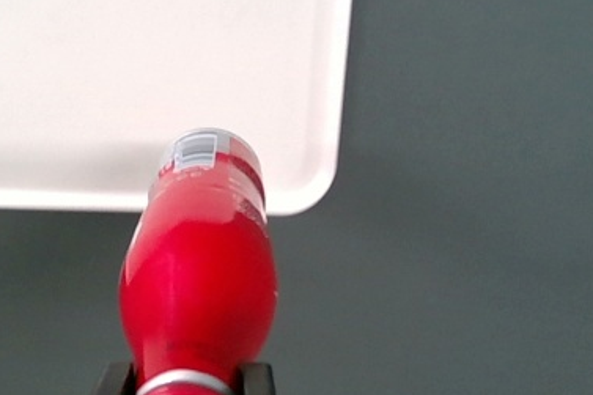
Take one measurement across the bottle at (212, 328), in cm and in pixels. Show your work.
Real span ~ 4.3 cm
Endpoints: (125, 328), (268, 328)
Apparent span = 268 - 125 = 143 px
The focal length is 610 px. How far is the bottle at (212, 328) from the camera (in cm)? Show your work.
Distance = focal length * real span / apparent span = 610 * 4.3 / 143 = 18.3 cm
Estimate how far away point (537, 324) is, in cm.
48.0
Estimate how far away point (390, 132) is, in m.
0.426
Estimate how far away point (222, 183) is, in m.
0.232
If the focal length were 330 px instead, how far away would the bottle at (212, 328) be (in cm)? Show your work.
Distance = focal length * real span / apparent span = 330 * 4.3 / 143 = 9.9 cm
